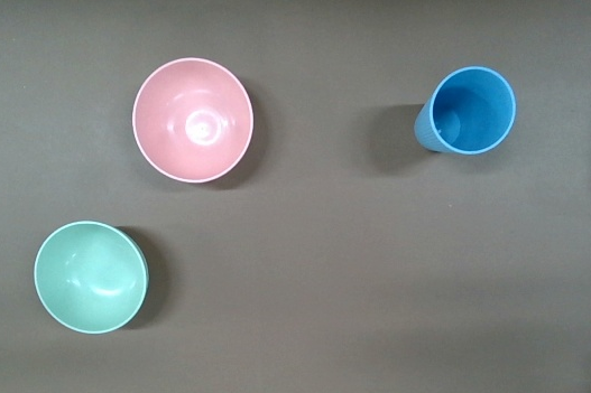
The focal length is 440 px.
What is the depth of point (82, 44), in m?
0.526
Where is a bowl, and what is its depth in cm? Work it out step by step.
Position in the image: (192, 119)
Edges: (192, 58), (192, 181)
Span in the image = 181 − 58 = 123 px
Real span ≈ 13.5 cm
Depth = focal length × real span / span in the image = 440 × 13.5 / 123 = 48.3 cm
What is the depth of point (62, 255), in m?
0.530
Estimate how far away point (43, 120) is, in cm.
54.0
